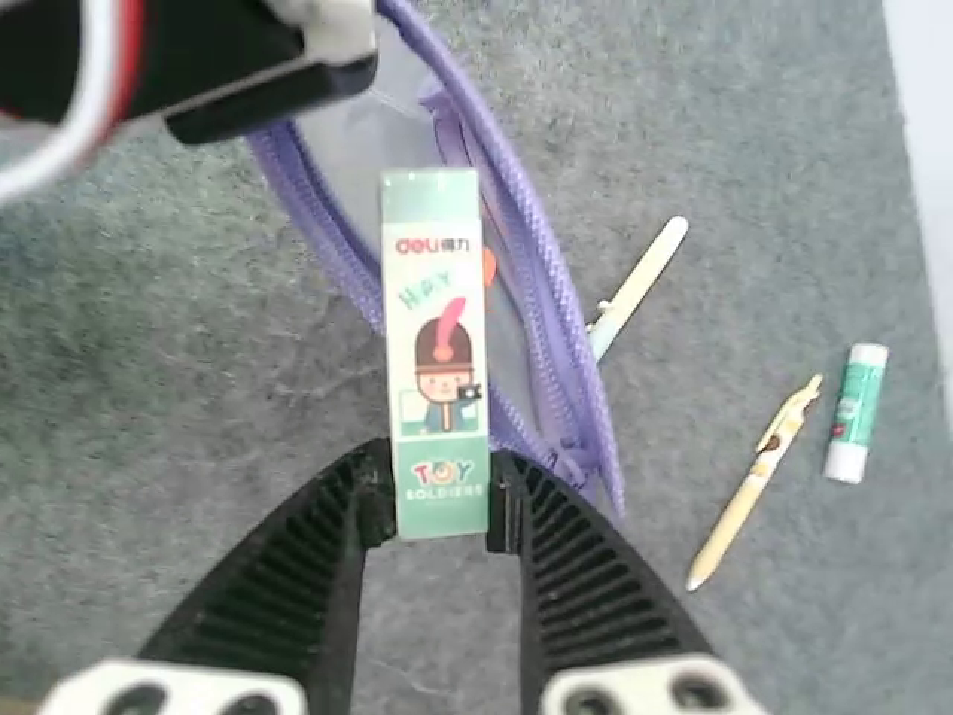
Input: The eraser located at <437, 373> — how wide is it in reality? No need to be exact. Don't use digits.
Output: nineteen millimetres
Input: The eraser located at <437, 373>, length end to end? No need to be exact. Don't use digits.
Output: sixty-eight millimetres
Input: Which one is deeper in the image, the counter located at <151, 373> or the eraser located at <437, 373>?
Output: the counter
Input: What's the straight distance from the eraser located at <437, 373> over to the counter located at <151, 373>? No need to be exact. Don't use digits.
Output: two hundred millimetres
